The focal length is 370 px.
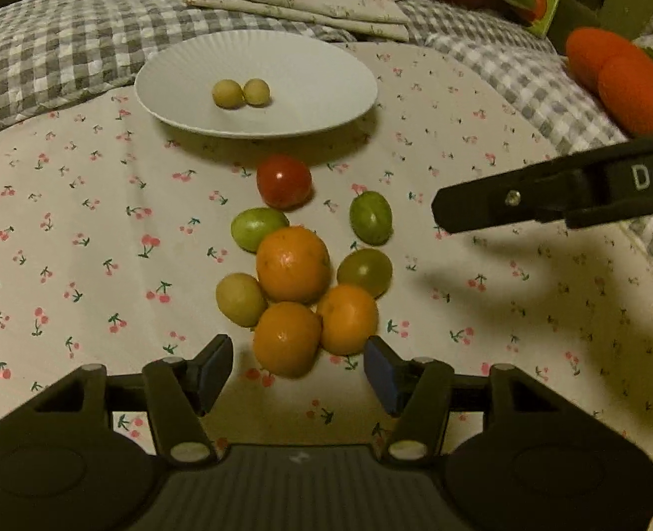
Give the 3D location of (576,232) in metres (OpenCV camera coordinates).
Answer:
(0.230, -0.028, 0.282)

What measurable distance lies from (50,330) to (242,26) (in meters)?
0.368

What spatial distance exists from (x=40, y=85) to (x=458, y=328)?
0.426m

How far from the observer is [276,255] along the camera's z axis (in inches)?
7.35

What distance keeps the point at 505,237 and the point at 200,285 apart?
0.224 metres

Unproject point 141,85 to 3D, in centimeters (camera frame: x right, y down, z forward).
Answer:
(-15.3, -15.1, 25.6)

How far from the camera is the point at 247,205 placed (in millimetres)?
245

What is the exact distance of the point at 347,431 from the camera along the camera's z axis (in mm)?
168

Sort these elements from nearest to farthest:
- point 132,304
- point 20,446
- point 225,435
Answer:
point 20,446, point 225,435, point 132,304

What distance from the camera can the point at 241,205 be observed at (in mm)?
244

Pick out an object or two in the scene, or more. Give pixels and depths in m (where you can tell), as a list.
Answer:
- orange plush (626,80)
- white ribbed plate (303,66): 0.338 m
- yellow fruit (241,299): 0.182 m
- cherry-print cloth (30,245): 0.194 m
- grey checked blanket (20,51): 0.243 m
- red tomato (283,180): 0.233 m

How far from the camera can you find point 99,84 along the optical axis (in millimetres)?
287

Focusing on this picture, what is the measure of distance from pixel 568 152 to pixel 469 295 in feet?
0.823

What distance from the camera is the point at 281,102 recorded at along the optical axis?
12.70 inches

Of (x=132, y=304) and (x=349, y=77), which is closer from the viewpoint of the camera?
(x=132, y=304)

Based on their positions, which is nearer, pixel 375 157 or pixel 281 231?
pixel 281 231

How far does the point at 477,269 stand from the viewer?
243 millimetres

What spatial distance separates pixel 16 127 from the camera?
9.93 inches
